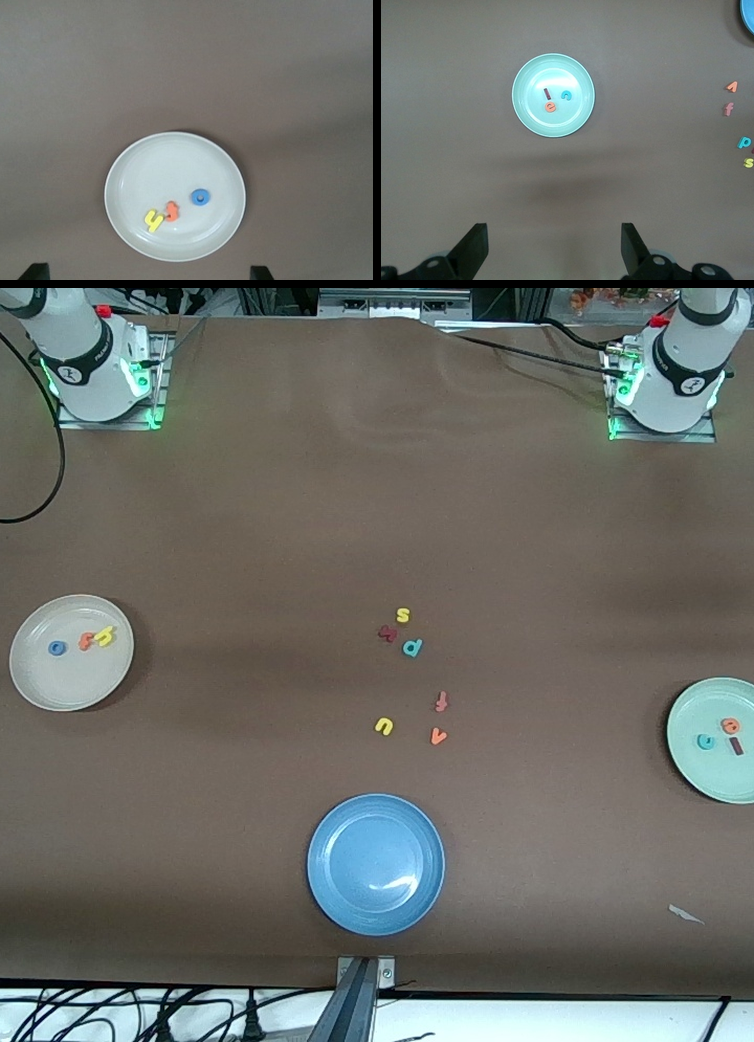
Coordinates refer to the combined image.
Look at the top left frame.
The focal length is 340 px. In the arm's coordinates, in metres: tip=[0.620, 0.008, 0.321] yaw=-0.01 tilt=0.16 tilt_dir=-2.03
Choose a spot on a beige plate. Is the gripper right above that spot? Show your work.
Beige plate: pixel (157, 163)
Spot straight below the gripper: (181, 135)
Gap right in the image: about -0.036 m
Gap up in the image: about -0.045 m
Image right, in the arm's axes = (cos(yaw), sin(yaw)) = (cos(-0.01), sin(-0.01)) = (1.000, -0.010)
Image up, in the arm's axes = (-sin(yaw), cos(yaw)) = (0.010, 1.000)
Move = gap right * image right + gap up * image up = -0.036 * (1.000, -0.010) + (-0.045) * (0.010, 1.000) = (-0.036, -0.045) m
New position = tip + move = (0.620, 0.008) + (-0.036, -0.045) = (0.584, -0.037) m
Distance to move = sqrt((-0.036)^2 + (-0.045)^2) = 0.058 m
Lined up (within 0.02 m)? 0.058 >= 0.02, so no
